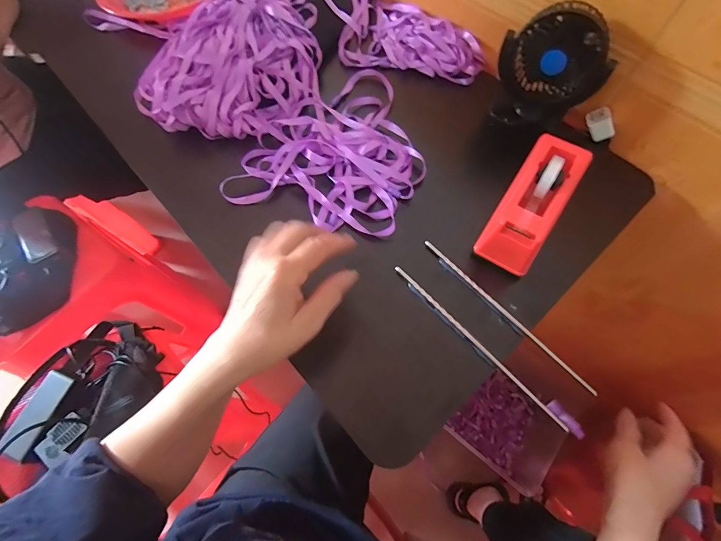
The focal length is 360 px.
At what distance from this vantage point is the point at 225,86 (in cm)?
47.9

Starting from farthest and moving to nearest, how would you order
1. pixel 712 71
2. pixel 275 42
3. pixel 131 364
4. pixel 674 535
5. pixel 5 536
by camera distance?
pixel 674 535 → pixel 131 364 → pixel 275 42 → pixel 712 71 → pixel 5 536

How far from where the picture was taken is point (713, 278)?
0.548 meters

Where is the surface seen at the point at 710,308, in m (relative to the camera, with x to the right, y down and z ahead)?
(0.563, 0.061, 0.578)

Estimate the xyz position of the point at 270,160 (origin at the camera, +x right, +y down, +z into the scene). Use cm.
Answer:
(-11.7, -14.3, 46.6)

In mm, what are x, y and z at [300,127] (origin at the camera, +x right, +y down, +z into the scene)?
(-81, -193, 487)

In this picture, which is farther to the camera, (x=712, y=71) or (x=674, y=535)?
(x=674, y=535)

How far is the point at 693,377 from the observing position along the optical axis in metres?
0.696

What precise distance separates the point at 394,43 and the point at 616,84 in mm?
323

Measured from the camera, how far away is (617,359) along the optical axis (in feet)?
2.575

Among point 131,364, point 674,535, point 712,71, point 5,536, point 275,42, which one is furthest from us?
point 674,535

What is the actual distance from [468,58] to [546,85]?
5.89 inches

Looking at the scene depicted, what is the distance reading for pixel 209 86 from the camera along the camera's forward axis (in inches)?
18.74

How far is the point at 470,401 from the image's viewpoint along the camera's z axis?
101.6 centimetres

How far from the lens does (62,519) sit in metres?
0.242

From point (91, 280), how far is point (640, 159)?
961 mm

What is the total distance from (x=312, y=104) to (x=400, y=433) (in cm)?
44.7

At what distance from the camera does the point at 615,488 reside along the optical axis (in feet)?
1.138

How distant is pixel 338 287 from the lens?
30.4 cm

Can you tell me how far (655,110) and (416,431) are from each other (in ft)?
1.602

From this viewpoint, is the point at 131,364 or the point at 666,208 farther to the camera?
the point at 131,364

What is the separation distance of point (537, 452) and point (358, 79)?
95.1 centimetres

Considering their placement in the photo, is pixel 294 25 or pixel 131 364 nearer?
pixel 294 25
